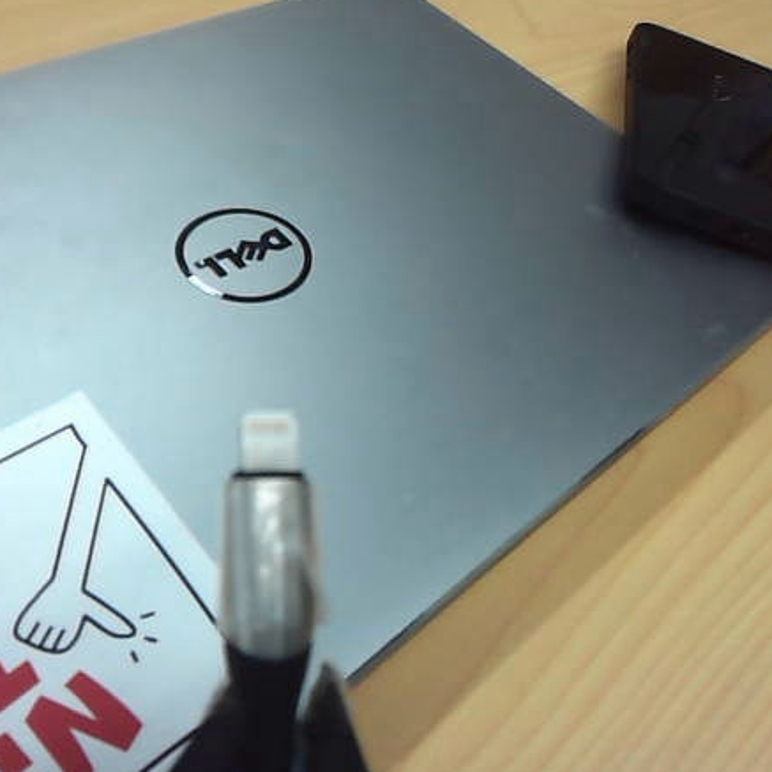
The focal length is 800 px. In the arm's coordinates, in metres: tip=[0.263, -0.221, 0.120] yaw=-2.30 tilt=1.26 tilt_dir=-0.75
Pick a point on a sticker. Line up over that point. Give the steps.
Sticker: pixel (0, 622)
Going straight down, the gripper lands at: (281, 694)
Error right in the image ≈ -0.058 m
Error up in the image ≈ 0.037 m
Image right, in the arm's axes = (cos(yaw), sin(yaw)) = (cos(-2.30), sin(-2.30)) = (-0.666, -0.746)
Image up, in the arm's axes = (-sin(yaw), cos(yaw)) = (0.746, -0.666)
Move = error right × image right + error up × image up = -0.058 × (-0.666, -0.746) + 0.037 × (0.746, -0.666) = (0.066, 0.019) m
Target = tip + move = (0.263, -0.221) + (0.066, 0.019) = (0.329, -0.202) m
Length of the move = √(0.066² + 0.019²) = 0.069 m
Lined up already (within 0.02 m)? 0.069 ≥ 0.02, so no
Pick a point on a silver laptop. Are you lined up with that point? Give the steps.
Silver laptop: pixel (311, 204)
Going straight down, the gripper lands at: (281, 694)
Error right in the image ≈ -0.004 m
Error up in the image ≈ 0.180 m
Image right, in the arm's axes = (cos(yaw), sin(yaw)) = (cos(-2.30), sin(-2.30)) = (-0.666, -0.746)
Image up, in the arm's axes = (-sin(yaw), cos(yaw)) = (0.746, -0.666)
Move = error right × image right + error up × image up = -0.004 × (-0.666, -0.746) + 0.180 × (0.746, -0.666) = (0.137, -0.117) m
Target = tip + move = (0.263, -0.221) + (0.137, -0.117) = (0.400, -0.338) m
Length of the move = √(0.137² + (-0.117)²) = 0.180 m
Lined up (within 0.02 m)? 0.180 ≥ 0.02, so no
